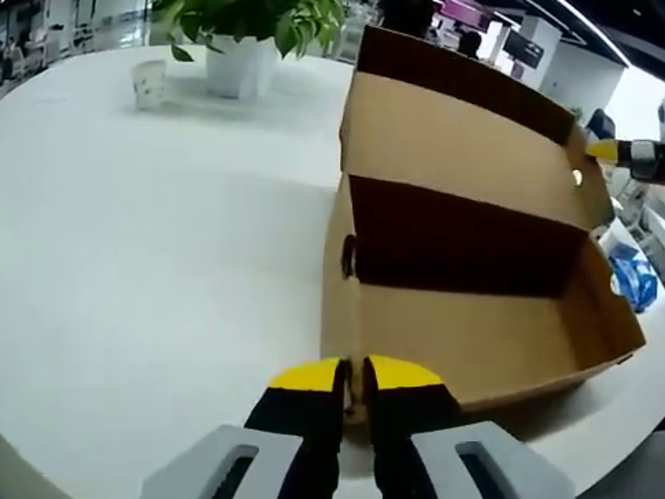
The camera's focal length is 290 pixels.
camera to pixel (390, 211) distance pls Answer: approx. 20.8 centimetres
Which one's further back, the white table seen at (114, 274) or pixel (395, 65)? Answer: pixel (395, 65)
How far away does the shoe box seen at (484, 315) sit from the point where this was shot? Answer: approx. 22.7 centimetres
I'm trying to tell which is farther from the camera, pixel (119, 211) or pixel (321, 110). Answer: pixel (321, 110)
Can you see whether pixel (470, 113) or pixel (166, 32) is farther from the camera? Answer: pixel (166, 32)
